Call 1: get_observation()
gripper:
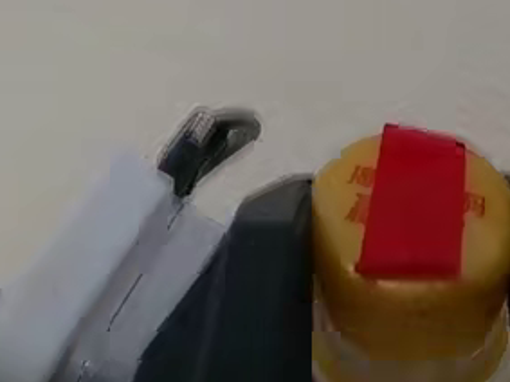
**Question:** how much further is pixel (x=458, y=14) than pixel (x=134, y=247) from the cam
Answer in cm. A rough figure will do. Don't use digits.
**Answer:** thirty-four centimetres

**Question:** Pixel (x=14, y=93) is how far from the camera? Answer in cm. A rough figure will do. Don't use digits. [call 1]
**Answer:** fifty-one centimetres

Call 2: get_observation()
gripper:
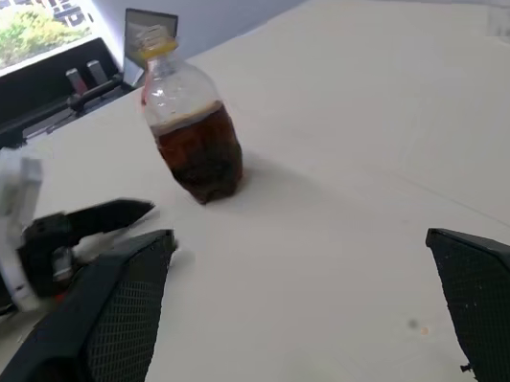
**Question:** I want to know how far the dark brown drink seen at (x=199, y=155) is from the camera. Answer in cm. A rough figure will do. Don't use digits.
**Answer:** thirty-four centimetres

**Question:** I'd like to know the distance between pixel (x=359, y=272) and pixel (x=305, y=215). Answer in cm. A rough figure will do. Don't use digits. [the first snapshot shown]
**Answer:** one centimetre

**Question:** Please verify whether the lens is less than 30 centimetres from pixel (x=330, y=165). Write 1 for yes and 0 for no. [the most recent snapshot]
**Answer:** 0

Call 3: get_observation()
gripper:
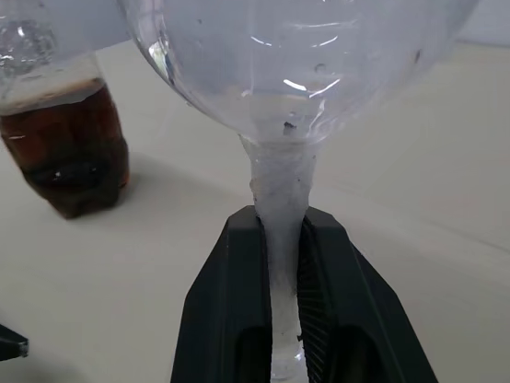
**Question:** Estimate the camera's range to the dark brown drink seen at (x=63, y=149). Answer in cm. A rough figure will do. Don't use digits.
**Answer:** twenty-three centimetres

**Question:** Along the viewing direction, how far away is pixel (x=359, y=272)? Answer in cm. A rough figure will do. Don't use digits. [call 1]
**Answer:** eight centimetres

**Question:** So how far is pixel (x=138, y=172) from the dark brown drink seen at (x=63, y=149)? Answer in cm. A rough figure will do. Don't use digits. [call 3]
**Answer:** eight centimetres

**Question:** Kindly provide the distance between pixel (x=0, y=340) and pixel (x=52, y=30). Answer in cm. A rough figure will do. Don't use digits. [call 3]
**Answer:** seventeen centimetres

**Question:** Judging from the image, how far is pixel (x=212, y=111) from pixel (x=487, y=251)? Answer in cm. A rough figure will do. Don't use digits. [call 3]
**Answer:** nineteen centimetres

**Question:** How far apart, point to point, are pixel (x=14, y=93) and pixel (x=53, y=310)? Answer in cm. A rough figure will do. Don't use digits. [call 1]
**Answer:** forty-two centimetres

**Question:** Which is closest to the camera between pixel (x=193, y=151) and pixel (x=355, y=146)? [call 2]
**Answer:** pixel (x=193, y=151)

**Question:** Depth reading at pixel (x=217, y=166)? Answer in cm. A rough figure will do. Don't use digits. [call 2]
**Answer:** thirty-five centimetres

